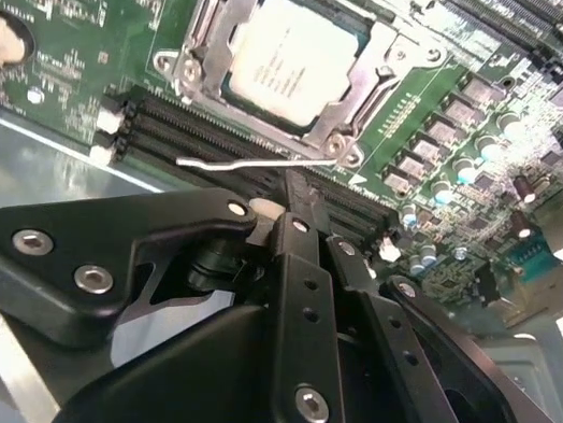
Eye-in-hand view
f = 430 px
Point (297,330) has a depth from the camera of 76 mm.
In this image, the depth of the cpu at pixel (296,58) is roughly 167 mm.
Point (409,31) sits 161 mm from the camera.
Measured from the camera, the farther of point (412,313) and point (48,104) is point (48,104).
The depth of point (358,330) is 96 mm.
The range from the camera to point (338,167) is 209 mm.
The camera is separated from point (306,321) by 80 mm.
